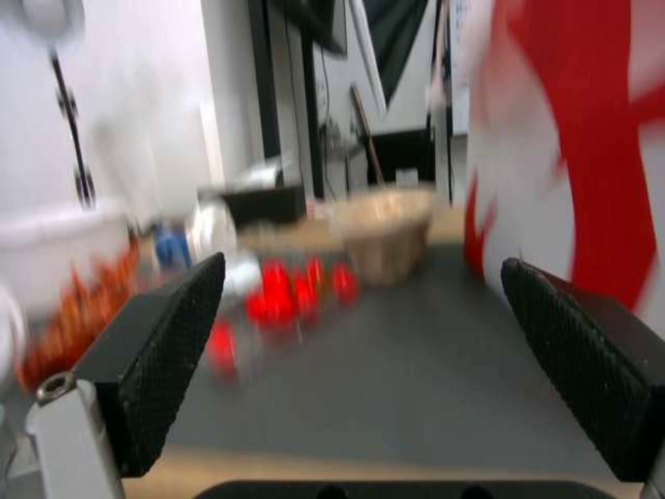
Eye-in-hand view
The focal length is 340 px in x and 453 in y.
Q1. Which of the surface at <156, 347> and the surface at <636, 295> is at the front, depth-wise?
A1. surface at <156, 347>

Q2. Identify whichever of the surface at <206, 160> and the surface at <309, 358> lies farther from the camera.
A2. surface at <206, 160>

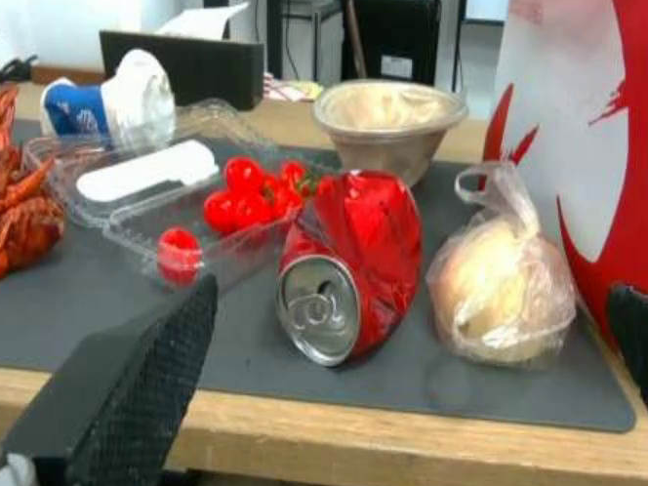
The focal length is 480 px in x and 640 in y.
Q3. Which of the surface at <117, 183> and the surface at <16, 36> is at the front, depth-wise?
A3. surface at <117, 183>

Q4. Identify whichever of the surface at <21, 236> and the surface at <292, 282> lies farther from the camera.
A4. surface at <21, 236>

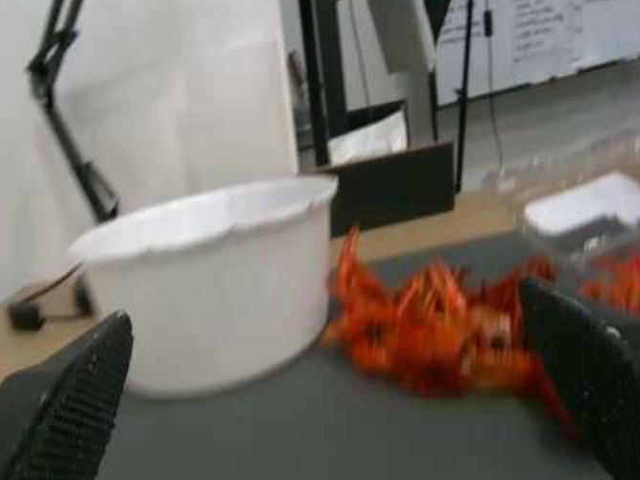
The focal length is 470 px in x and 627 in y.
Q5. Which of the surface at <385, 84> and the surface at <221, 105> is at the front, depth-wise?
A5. surface at <221, 105>

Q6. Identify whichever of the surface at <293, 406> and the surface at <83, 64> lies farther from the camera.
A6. surface at <83, 64>

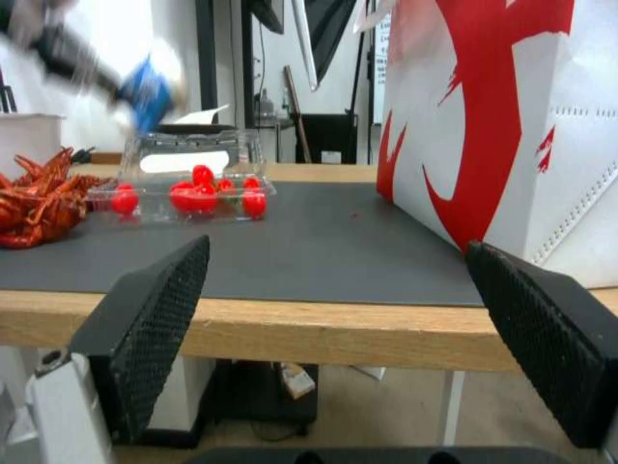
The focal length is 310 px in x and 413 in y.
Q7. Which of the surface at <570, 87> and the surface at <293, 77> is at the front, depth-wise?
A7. surface at <570, 87>

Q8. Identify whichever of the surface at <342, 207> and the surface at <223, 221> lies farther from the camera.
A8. surface at <342, 207>

